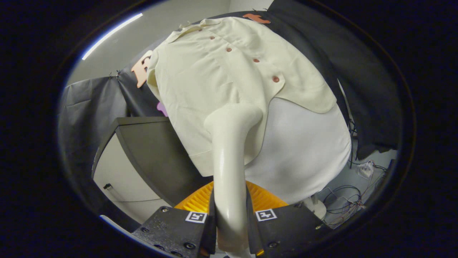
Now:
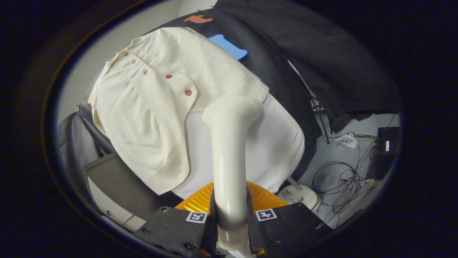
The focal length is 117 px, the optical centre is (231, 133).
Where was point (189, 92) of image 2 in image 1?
[276, 79]
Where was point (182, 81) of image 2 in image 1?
[270, 68]
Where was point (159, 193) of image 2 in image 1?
[204, 174]
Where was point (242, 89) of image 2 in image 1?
[320, 92]
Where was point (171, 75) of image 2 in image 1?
[258, 60]
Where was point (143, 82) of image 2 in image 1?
[226, 57]
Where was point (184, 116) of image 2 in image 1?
[269, 99]
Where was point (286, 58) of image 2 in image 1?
[336, 76]
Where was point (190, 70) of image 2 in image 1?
[274, 61]
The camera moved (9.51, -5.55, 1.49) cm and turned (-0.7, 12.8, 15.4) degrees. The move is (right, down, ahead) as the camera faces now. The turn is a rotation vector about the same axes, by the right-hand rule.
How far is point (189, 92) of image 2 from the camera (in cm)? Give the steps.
Same point in image 1: (276, 79)
Lens distortion: too large to triangulate
Depth by eye ≈ 21.0 cm
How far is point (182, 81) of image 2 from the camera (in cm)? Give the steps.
Same point in image 1: (270, 68)
Lens distortion: too large to triangulate
Depth by eye ≈ 20.8 cm
